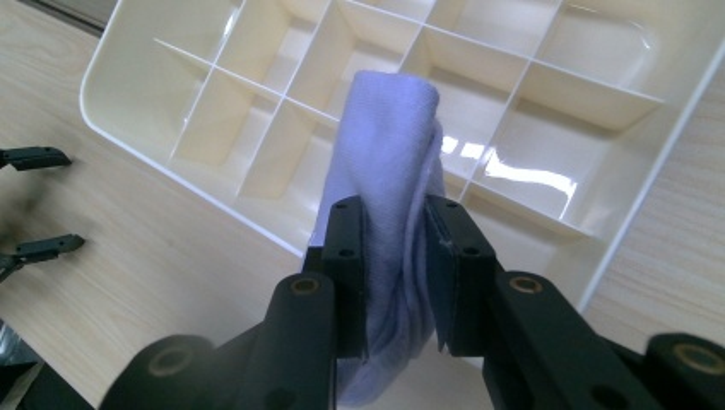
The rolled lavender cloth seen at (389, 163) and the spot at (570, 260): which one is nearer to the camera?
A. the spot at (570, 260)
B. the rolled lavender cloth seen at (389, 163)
B

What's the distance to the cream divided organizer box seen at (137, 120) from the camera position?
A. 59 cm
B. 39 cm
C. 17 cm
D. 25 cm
D

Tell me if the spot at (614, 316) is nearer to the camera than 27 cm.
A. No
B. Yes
B

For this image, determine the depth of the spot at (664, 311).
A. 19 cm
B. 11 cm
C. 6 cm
A

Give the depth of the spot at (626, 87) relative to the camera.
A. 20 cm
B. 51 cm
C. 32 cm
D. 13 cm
A

